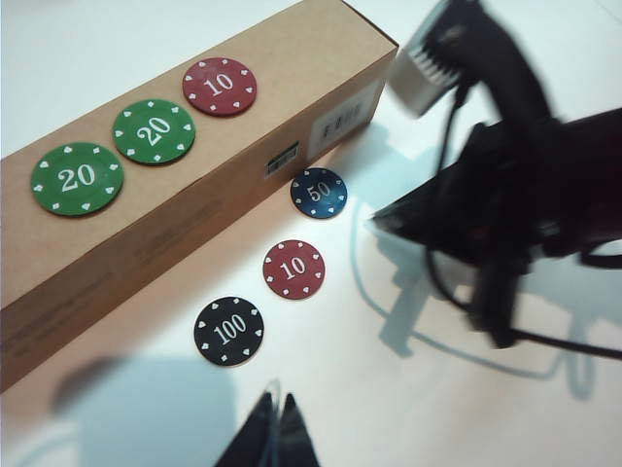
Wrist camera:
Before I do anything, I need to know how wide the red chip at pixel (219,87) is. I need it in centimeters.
About 3.8 cm, judging by the image.
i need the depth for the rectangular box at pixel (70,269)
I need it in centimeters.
About 18.9 cm from the camera.
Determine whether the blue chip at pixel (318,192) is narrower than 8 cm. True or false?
true
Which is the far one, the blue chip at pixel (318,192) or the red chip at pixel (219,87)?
Looks like the blue chip.
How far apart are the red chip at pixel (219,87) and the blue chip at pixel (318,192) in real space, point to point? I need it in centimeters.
Around 9.5 cm.
